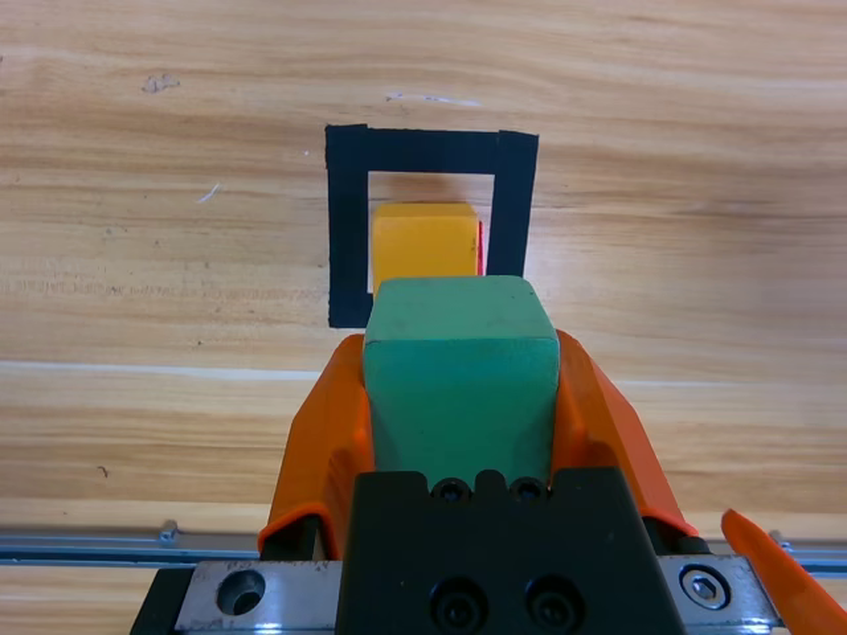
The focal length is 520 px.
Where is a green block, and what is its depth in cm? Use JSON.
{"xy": [459, 349], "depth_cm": 11.4}
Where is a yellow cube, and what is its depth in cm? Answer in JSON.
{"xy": [421, 238], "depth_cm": 19.0}
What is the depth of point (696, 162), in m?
0.26
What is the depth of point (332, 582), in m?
0.07
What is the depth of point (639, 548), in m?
0.07
